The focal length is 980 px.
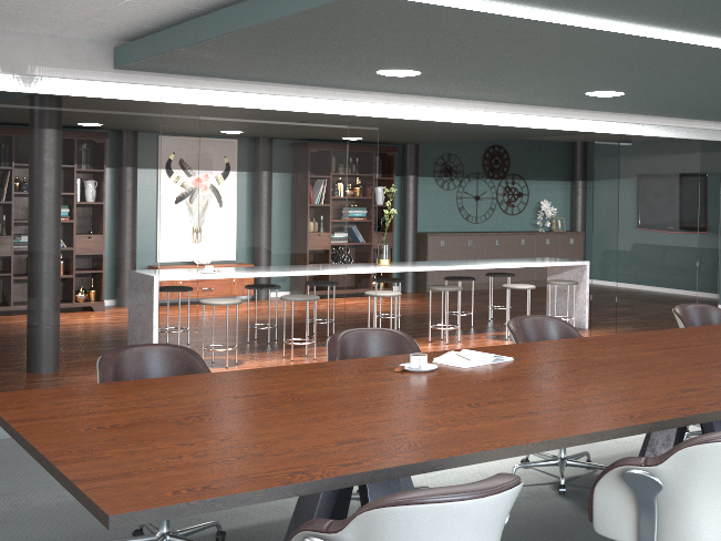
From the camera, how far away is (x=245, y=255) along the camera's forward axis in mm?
6204

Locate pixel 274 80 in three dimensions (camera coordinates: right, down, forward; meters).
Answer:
(-0.52, -1.15, 5.93)

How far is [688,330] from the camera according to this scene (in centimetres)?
480

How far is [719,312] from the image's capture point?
551cm

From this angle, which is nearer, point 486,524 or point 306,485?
point 486,524

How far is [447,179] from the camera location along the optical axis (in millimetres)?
14101

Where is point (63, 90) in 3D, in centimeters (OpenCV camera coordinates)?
(-164, -100, 555)

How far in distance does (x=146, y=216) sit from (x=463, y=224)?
888cm

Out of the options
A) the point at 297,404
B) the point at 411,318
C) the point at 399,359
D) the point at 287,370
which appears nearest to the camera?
the point at 297,404

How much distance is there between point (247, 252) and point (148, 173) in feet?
2.59

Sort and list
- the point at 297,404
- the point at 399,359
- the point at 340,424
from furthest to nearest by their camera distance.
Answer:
the point at 399,359 → the point at 297,404 → the point at 340,424

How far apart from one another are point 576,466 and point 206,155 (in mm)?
2878

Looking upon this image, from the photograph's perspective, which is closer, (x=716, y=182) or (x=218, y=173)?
(x=218, y=173)

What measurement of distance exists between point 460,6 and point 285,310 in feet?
11.0

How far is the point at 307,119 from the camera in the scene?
635 cm

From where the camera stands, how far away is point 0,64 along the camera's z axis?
17.4ft

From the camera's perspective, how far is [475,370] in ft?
12.1

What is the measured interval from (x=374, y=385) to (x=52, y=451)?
1183 mm

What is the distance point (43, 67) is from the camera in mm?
5414

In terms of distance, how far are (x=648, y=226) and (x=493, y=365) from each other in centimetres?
469

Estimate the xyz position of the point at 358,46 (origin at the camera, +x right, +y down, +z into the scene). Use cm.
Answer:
(-1, -102, 443)

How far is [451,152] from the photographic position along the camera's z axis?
14094mm

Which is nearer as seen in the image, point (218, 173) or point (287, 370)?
point (287, 370)
